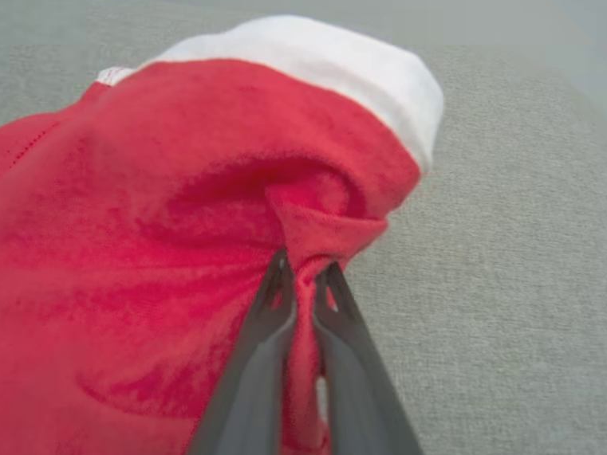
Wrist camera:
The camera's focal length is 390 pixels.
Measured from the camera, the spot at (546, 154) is 25.3 cm away.
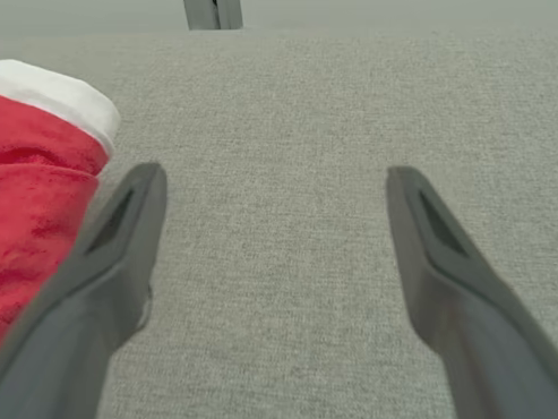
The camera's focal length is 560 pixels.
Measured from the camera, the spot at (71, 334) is 7.4 cm away.
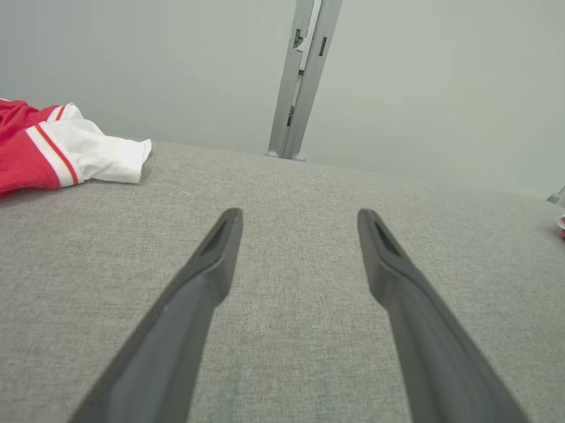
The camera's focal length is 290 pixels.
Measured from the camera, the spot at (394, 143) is 71.5 cm away.
